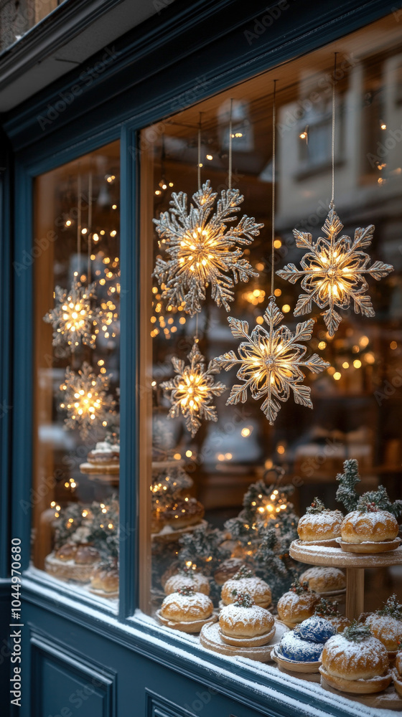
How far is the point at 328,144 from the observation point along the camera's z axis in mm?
2867

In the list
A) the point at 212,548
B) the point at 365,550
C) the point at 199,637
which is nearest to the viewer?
the point at 365,550

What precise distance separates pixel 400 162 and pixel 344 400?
4.41 ft

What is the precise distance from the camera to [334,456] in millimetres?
3469

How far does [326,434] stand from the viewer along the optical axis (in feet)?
11.7

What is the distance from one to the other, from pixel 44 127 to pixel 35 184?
0.35 meters

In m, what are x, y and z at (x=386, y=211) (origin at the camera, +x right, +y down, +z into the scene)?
(0.84, -0.67, 3.05)

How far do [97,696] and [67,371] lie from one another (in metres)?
1.48

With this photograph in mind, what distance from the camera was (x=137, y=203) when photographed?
2.75 meters

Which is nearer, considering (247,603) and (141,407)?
(247,603)

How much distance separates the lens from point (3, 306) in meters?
3.54

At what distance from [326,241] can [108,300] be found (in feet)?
4.24

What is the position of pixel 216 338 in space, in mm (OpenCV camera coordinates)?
(70, -92, 3025)

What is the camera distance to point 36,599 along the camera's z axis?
3.25m

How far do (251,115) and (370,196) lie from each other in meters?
0.81

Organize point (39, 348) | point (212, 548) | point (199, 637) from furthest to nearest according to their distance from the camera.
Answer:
point (39, 348) > point (212, 548) > point (199, 637)

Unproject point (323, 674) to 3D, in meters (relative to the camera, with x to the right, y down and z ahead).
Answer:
(0.35, 0.91, 1.94)

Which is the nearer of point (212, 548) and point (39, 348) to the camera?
point (212, 548)

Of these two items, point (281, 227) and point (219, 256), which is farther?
point (281, 227)

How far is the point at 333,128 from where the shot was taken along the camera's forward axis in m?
2.43

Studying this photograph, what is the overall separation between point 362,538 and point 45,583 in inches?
72.0

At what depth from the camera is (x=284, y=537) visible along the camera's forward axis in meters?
2.62

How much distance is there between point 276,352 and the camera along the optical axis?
223 centimetres
